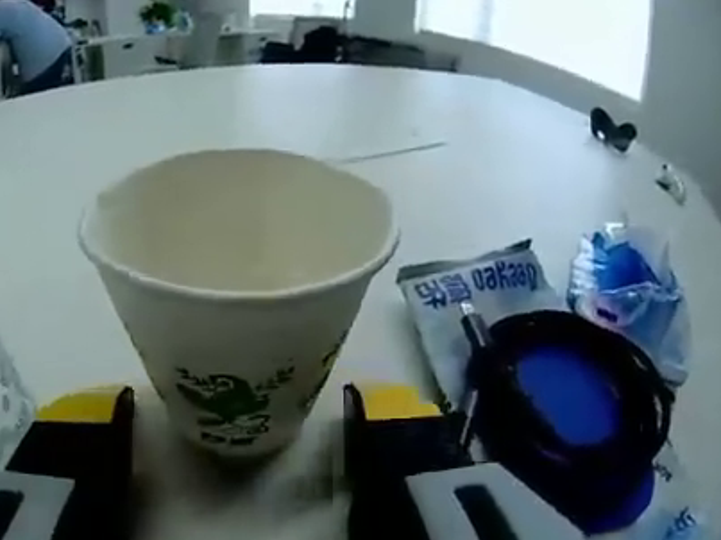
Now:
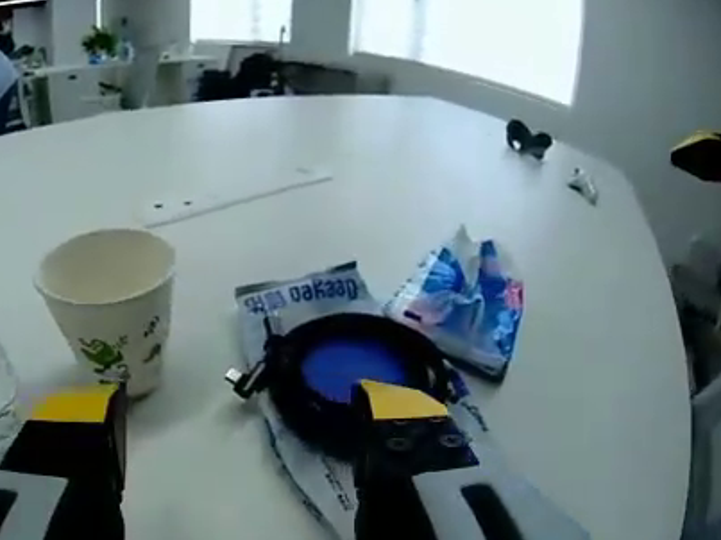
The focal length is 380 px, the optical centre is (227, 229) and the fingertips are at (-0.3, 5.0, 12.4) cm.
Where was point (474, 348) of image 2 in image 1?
[664, 358]
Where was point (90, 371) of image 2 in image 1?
[190, 420]
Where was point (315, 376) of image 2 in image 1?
[541, 405]
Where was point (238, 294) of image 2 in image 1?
[402, 277]
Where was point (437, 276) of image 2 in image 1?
[602, 265]
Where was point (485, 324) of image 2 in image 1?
[672, 328]
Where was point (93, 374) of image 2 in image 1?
[195, 425]
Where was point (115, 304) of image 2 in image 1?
[264, 304]
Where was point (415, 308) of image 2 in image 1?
[608, 305]
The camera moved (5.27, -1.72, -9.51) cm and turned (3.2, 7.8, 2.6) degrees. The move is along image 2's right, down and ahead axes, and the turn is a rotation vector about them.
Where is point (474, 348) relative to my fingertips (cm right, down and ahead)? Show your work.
Same point in image 1: (664, 358)
Lens distortion: too large to triangulate
Depth ~ 20.5 cm
Right of the camera ~ 16.4 cm
Down from the camera ~ 7.9 cm
Offset = (right, down, depth) - fingertips = (16.4, 7.9, 20.5) - (-0.3, 5.0, 12.4) = (16.7, 2.9, 8.1) cm
Would the fingertips close on that exact spot? no
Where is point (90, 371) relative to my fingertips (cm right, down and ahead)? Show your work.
Same point in image 1: (190, 420)
Lens distortion: significant, but it mostly cancels in the depth
Without the rotation = (190, 420) rotated by (-3.2, -7.8, -2.6) degrees = (145, 455)
Disparity in y = 455 - 371 = 84 px
Pixels from centre = 455 - 229 = 226 px
Depth = (focal length * move down - pixels from centre * move ahead) / disparity = (380 * (-1.72) - 226 * (-9.51)) / 84 = (-653.6 - (-2149.26)) / 84 = 1495.66 / 84 = 17.8 cm
Right of the camera ~ -7.2 cm
Down from the camera ~ 7.4 cm
Offset = (right, down, depth) - fingertips = (-7.2, 7.4, 17.8) - (-0.3, 5.0, 12.4) = (-6.9, 2.4, 5.4) cm
Would the fingertips close on that exact spot? no
